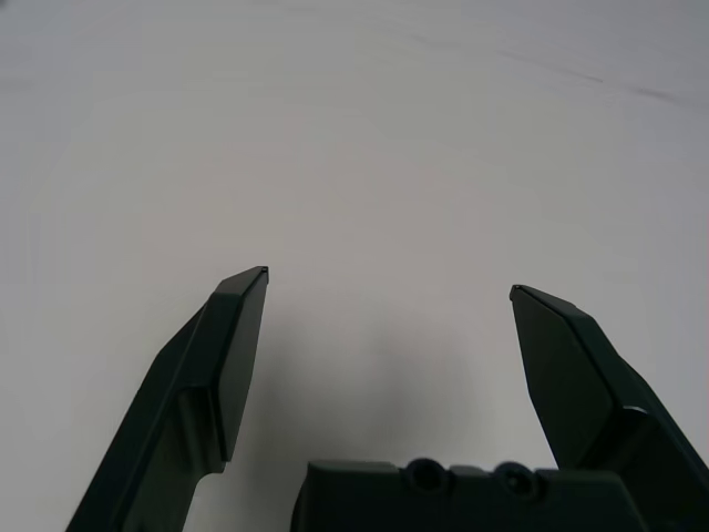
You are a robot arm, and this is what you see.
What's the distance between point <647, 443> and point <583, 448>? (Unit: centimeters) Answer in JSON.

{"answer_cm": 1.2}

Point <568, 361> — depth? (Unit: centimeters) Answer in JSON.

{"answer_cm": 9.4}

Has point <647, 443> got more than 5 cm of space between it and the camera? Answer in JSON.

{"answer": true}

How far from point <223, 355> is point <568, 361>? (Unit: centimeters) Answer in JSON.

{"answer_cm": 7.2}

